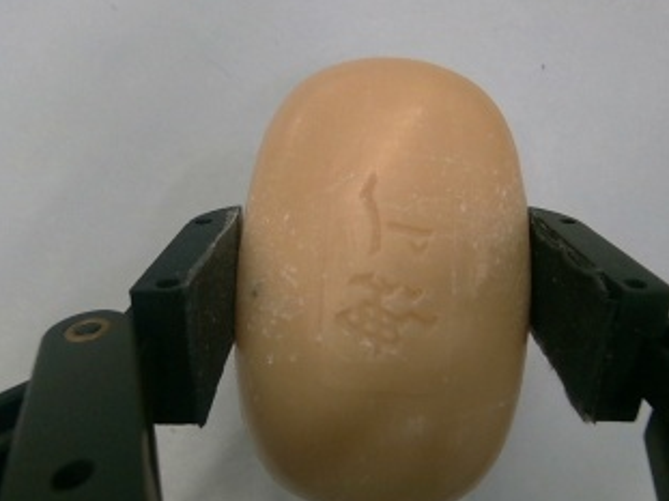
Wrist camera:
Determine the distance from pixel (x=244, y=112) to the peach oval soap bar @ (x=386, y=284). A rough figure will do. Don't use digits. nine centimetres
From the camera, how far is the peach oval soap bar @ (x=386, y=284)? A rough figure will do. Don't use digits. eight centimetres
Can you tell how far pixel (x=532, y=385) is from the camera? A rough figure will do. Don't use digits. thirteen centimetres
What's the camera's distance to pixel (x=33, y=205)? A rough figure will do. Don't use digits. fourteen centimetres
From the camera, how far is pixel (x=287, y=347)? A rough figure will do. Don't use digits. eight centimetres
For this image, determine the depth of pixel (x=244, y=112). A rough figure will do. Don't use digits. fifteen centimetres
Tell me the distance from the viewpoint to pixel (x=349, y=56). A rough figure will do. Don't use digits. fifteen centimetres
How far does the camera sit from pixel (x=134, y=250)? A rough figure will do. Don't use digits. fourteen centimetres
